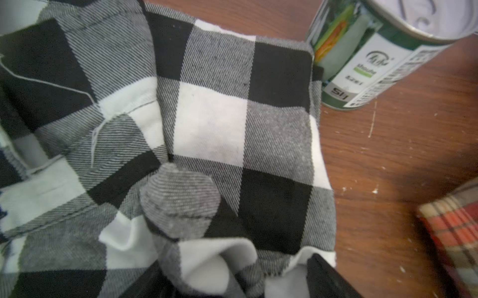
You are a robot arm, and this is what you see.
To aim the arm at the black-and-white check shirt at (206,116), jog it 0.019 metres left and 0.061 metres up.
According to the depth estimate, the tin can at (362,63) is 0.104 metres from the camera.
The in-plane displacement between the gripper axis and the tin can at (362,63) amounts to 0.077 metres right and 0.088 metres up.
